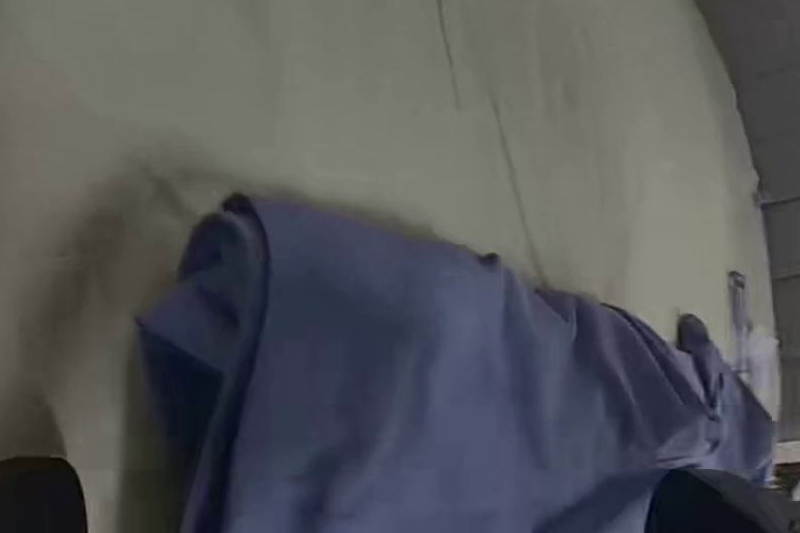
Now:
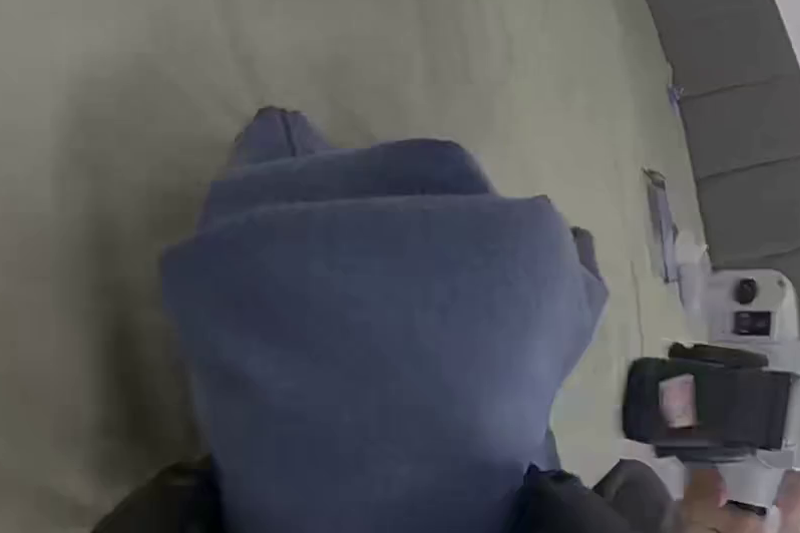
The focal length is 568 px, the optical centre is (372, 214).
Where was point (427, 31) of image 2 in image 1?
[592, 163]
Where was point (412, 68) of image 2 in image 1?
[584, 192]
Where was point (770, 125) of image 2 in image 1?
out of view
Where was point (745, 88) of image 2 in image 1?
out of view
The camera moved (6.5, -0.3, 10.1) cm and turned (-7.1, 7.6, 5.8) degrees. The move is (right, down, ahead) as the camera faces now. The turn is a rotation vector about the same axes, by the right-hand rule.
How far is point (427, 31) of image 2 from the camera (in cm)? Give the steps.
Same point in image 1: (592, 163)
Lens distortion: too large to triangulate
Depth ≈ 26.5 cm
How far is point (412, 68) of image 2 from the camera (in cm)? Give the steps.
Same point in image 1: (584, 192)
Lens distortion: too large to triangulate
Depth ≈ 24.6 cm
